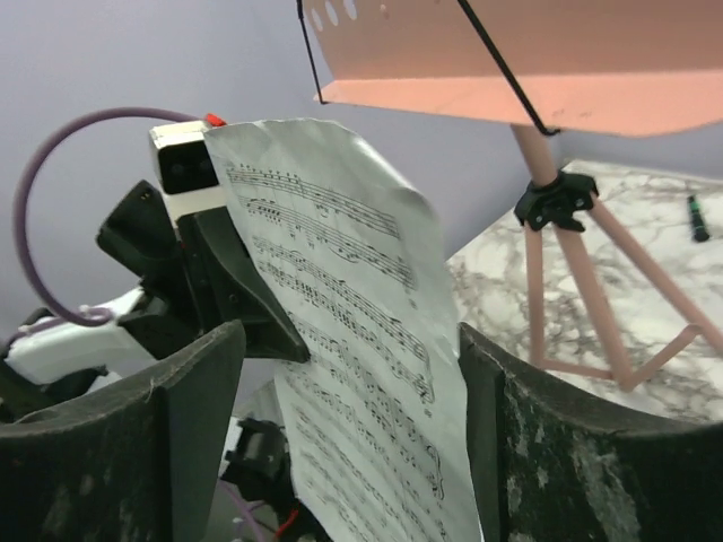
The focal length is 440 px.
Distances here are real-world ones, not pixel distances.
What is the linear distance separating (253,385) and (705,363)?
75.7cm

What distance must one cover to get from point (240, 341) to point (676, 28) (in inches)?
6.98

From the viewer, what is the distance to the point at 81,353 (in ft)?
1.50

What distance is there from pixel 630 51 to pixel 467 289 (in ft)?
2.12

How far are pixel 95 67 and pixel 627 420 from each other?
0.77 meters

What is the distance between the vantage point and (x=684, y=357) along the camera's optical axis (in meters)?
0.50

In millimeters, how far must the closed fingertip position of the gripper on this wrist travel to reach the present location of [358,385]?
70

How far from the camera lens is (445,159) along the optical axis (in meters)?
0.86

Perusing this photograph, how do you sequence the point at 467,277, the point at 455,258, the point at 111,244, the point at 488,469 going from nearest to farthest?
the point at 488,469 → the point at 111,244 → the point at 467,277 → the point at 455,258

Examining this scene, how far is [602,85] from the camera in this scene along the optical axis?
174mm

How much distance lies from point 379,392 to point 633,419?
0.14m

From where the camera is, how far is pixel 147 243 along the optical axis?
34.5 centimetres

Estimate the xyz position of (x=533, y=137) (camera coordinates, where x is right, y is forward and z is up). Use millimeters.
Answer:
(120, 313, 98)

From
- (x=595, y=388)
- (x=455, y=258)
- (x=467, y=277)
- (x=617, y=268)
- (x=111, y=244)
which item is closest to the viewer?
(x=111, y=244)

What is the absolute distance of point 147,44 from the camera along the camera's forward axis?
2.075 feet

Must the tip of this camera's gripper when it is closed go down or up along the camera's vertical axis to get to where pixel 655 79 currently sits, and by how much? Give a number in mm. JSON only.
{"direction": "up", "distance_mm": 89}

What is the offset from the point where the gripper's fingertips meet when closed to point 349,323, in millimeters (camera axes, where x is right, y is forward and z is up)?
(-1, 47, -2)

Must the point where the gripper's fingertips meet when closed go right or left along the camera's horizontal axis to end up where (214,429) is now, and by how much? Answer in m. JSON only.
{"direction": "left", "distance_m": 0.035}

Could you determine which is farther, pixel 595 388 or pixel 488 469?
pixel 595 388

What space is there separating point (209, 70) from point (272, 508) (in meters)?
0.66

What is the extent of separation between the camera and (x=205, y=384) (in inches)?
4.44

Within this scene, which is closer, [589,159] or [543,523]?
[543,523]

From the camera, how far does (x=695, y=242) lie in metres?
0.60

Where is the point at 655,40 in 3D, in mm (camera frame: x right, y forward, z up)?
(102, 153, 82)

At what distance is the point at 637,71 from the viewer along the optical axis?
0.541ft

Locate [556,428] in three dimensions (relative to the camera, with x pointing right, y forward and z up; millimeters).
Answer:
(30, 69, -24)

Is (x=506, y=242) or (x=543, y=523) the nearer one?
(x=543, y=523)
